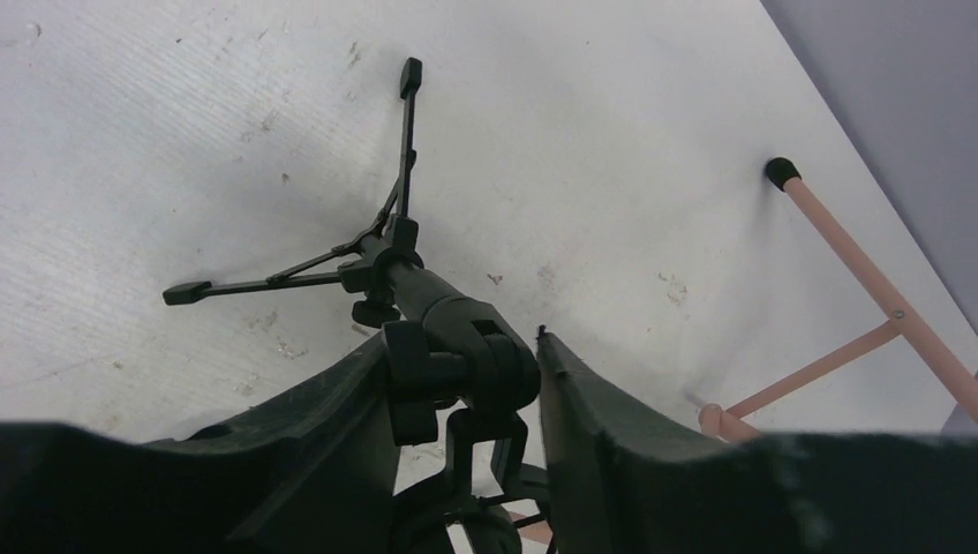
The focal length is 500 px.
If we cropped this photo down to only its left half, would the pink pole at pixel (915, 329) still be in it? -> no
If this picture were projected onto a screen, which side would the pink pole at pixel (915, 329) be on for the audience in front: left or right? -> right
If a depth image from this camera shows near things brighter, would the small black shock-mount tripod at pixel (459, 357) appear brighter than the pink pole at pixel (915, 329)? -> yes
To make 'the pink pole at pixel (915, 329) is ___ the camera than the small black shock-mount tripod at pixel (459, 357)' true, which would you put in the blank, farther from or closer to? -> farther from
